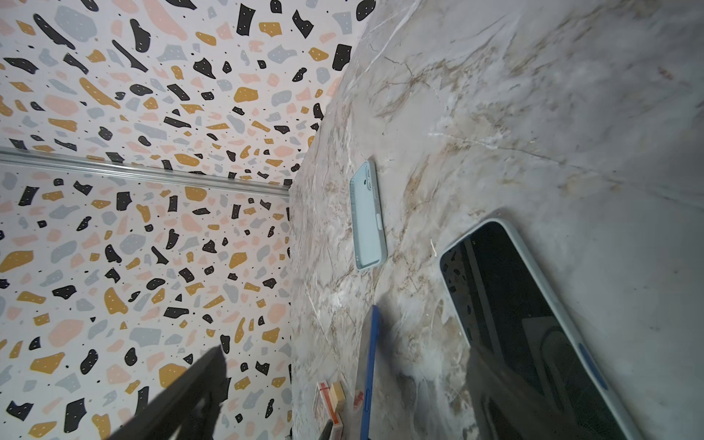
What's the depth of point (x=316, y=326) in this frame? Give it in inches. 21.3 in
What's the depth of point (x=580, y=340) in this frame? Give it in inches. 5.6 in
What's the depth of point (x=337, y=252) in this frame? Give it in inches. 18.7 in
What's the depth of point (x=559, y=356) in this frame? Give it in inches. 5.8 in
What's the depth of point (x=410, y=202) in this frame? Give it in inches. 11.5 in
What's the depth of point (x=245, y=241) in this frame? Give it in inches. 33.2 in
Does point (x=517, y=342) fall at a range of less than 3 in from the camera? No
Between point (x=580, y=340) and point (x=517, y=342), how far is it? Give it in inches. 1.4 in
